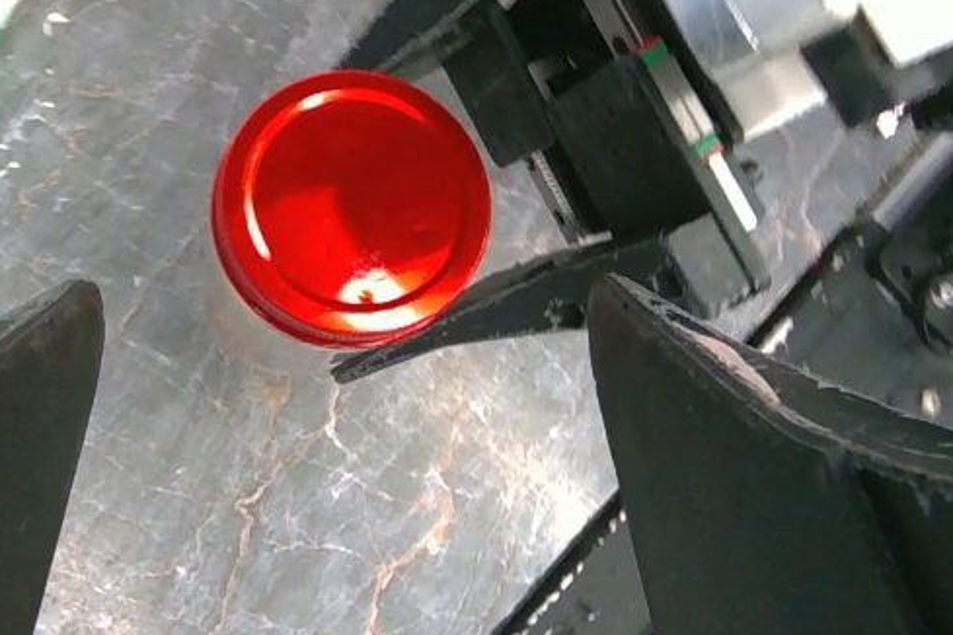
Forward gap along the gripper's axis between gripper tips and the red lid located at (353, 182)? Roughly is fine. 0.04 m
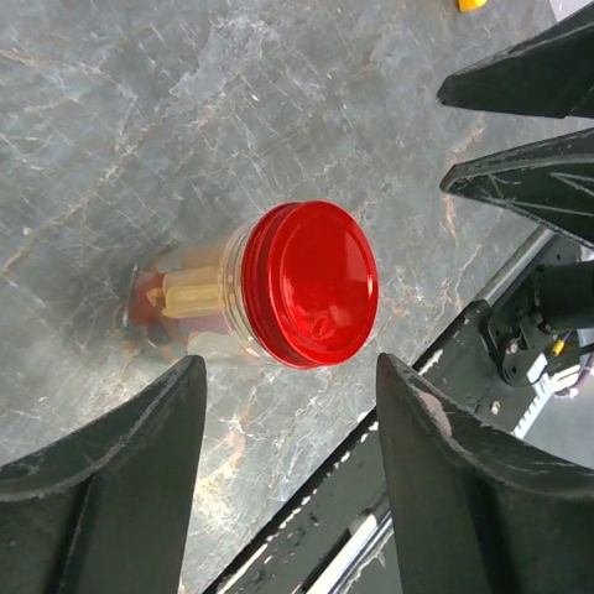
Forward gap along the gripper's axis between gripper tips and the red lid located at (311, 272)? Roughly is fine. 0.05 m
